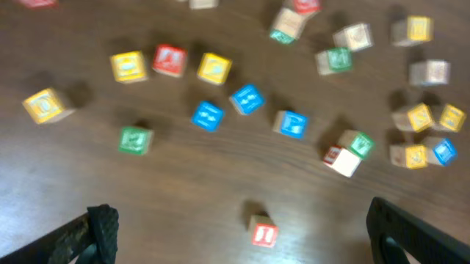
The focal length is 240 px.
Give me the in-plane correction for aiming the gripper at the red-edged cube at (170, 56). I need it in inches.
You'd go 3.1 inches to the left and 1.1 inches up.
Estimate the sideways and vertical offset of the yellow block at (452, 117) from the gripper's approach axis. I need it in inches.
The in-plane displacement from the gripper axis to the yellow block at (452, 117) amounts to 12.8 inches to the right and 2.5 inches down.
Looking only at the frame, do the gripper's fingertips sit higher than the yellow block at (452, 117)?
No.
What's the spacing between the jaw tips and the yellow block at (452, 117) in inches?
16.5 inches, roughly.
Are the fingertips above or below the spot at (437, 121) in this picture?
The fingertips appear below the spot at (437, 121) in the picture.
